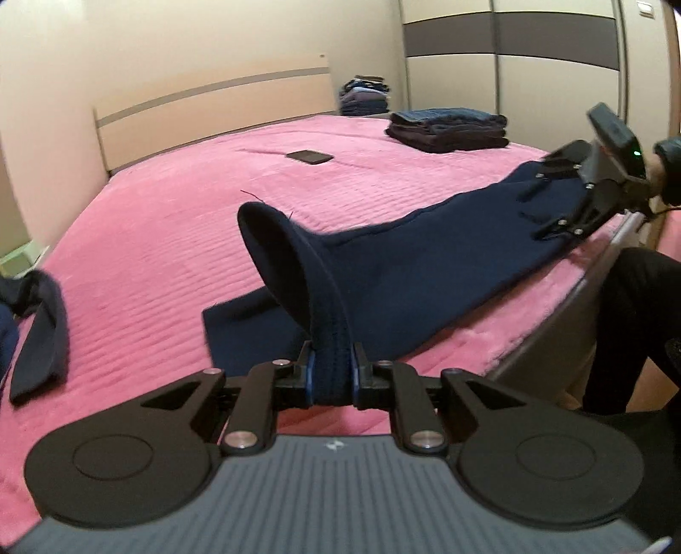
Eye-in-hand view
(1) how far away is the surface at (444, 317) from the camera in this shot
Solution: 23.5 cm
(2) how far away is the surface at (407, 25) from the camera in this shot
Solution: 189.8 cm
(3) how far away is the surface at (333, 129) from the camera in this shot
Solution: 128.2 cm
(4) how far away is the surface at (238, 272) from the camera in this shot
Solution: 35.1 cm
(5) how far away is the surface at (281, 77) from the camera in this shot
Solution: 174.8 cm
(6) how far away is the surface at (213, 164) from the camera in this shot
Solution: 92.4 cm
